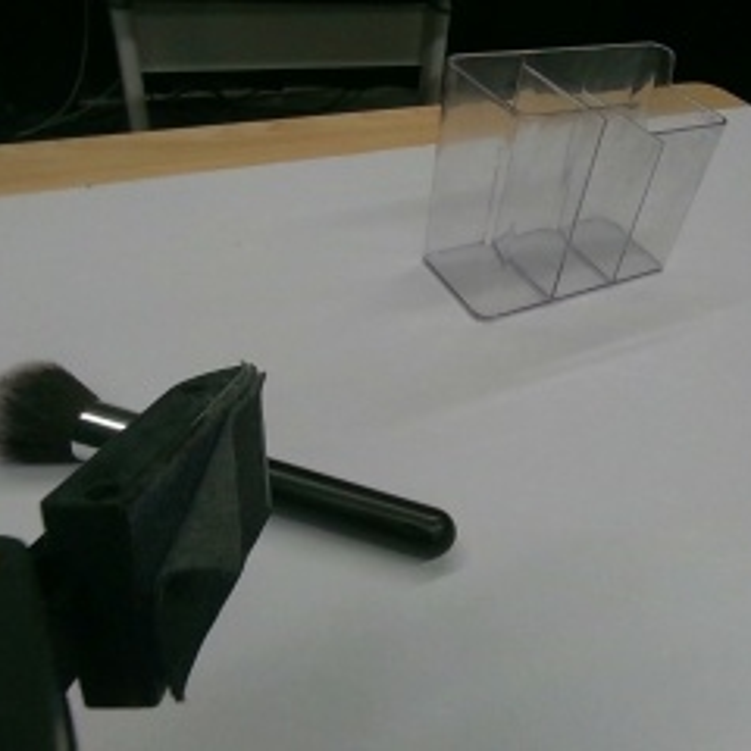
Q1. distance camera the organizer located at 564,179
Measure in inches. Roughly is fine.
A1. 11 inches

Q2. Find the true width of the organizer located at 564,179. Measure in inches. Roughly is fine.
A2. 5 inches

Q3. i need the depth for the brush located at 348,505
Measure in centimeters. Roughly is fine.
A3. 22 centimeters

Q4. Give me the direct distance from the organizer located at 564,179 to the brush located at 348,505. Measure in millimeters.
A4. 162 millimeters

